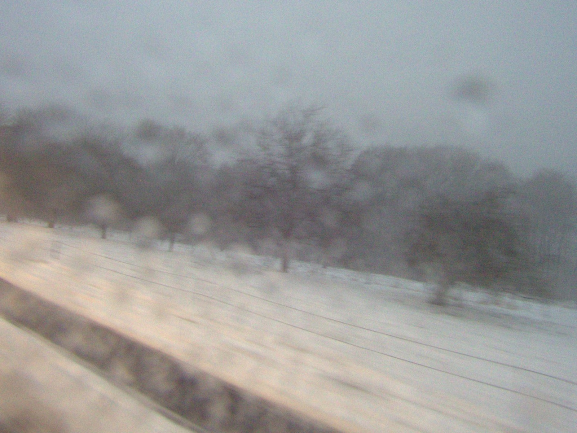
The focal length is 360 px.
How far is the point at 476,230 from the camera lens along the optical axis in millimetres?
13814

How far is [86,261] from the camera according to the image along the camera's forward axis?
8198 millimetres

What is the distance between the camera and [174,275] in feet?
30.1

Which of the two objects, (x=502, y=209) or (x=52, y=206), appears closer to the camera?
(x=502, y=209)

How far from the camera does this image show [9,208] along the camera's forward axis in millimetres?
27978

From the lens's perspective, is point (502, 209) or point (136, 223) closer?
point (502, 209)

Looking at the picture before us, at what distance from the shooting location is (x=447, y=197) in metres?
15.6

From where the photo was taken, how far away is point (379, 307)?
35.6 ft

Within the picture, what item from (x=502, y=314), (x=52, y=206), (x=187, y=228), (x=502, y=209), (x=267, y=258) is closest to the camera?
(x=502, y=209)

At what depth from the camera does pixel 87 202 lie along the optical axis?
23498 mm

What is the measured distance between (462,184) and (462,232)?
3210 mm

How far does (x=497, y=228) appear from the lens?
14770mm

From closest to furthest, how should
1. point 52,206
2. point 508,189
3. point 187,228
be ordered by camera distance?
point 508,189, point 187,228, point 52,206

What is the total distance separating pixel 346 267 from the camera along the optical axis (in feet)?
64.2

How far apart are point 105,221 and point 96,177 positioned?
3.15m

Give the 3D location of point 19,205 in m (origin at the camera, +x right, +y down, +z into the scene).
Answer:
(-21.73, -0.85, 28.33)

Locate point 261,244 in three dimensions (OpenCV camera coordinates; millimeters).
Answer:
(-1192, 1218, 15796)

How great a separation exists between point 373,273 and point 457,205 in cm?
497

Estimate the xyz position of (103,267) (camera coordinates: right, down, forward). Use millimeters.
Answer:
(-4008, 1064, 7607)

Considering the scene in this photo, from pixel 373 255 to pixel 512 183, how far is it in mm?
6717

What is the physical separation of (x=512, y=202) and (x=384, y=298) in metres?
5.91

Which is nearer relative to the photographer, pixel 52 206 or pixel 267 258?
pixel 267 258

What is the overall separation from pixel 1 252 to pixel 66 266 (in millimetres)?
2093
